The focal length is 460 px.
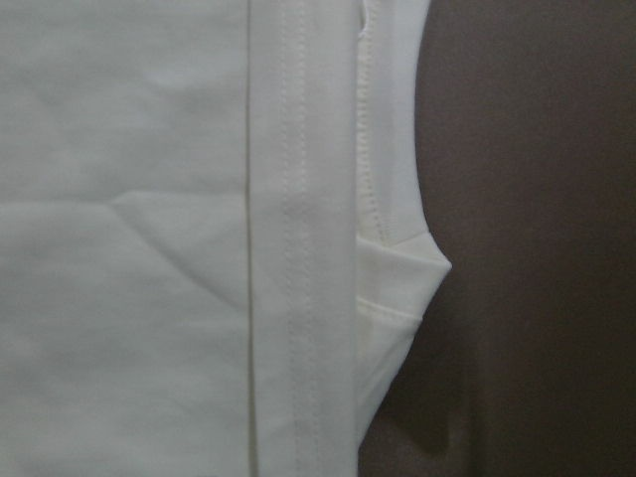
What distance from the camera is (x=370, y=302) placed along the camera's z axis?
0.529 ft

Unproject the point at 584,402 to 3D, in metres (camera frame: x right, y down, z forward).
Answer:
(0.101, 0.063, 0.174)

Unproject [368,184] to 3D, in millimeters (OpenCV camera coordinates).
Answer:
(17, -19, 164)

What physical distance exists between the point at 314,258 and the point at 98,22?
108mm

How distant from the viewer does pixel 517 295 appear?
0.565 feet

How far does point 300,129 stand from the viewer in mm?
160

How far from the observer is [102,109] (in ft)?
0.507

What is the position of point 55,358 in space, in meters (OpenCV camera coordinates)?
(-0.086, 0.040, 0.150)

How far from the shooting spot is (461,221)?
0.558 feet

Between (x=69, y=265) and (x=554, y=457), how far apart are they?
0.187 m

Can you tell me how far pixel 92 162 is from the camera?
6.05 inches

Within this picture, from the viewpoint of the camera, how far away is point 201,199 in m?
0.158

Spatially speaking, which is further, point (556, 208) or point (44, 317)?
point (556, 208)

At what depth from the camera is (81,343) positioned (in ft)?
0.497

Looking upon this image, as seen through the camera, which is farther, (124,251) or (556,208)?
(556,208)

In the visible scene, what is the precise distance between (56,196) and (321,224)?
0.291ft

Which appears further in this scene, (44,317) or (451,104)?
(451,104)

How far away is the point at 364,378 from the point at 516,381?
0.059 metres

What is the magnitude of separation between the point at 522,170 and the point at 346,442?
0.389 ft

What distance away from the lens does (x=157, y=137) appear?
156mm

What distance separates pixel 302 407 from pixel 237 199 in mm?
75
